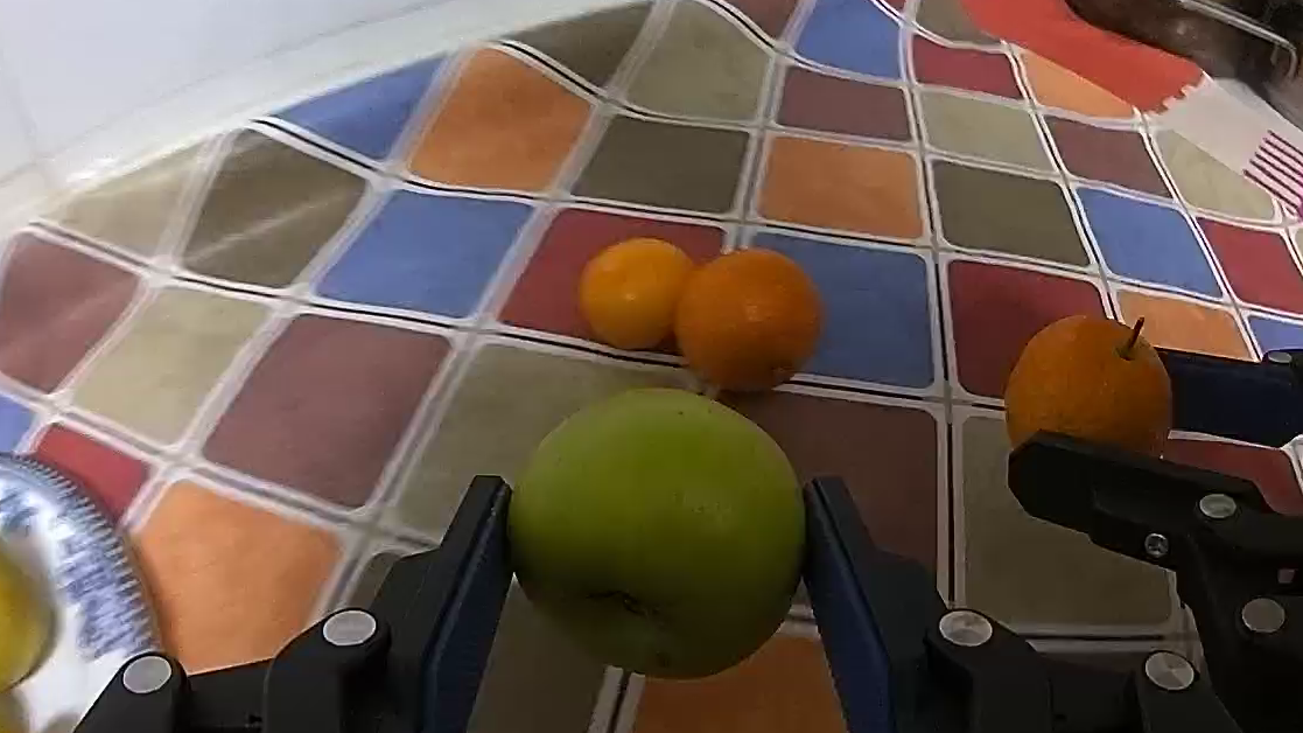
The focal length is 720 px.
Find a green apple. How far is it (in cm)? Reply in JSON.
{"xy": [653, 519], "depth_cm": 9.7}
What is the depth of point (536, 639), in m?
0.156
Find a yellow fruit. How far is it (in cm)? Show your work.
Location: (628, 283)
Edge pixels: (612, 344), (648, 238)
Span in pixels = √((648 - 612)² + (344 - 238)²) = 112 px
Physical span ≈ 3.4 cm
Distance = focal length × physical span / span in pixels = 720 × 3.4 / 112 = 21.9 cm
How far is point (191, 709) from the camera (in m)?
0.061
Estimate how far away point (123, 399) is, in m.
0.204
